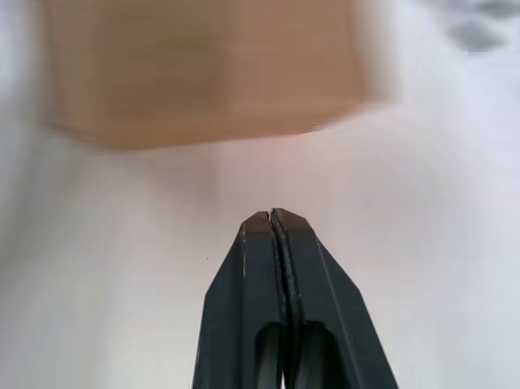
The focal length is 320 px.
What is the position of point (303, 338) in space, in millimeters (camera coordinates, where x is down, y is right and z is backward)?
(26, 9, -58)

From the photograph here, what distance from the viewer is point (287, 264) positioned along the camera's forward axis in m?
0.066

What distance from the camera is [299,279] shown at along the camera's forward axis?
0.204 ft

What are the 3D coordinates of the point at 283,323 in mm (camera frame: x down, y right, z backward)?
(23, 5, -58)

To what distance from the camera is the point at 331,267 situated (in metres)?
0.067

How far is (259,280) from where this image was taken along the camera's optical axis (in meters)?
0.063

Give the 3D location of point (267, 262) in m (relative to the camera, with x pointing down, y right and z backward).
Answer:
(0.014, 0.003, -0.067)

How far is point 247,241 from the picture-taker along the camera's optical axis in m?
0.072

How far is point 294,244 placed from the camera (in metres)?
0.070

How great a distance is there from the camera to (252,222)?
0.082m

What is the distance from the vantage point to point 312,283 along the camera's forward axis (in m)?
0.062

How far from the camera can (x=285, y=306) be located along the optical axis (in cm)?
6.1
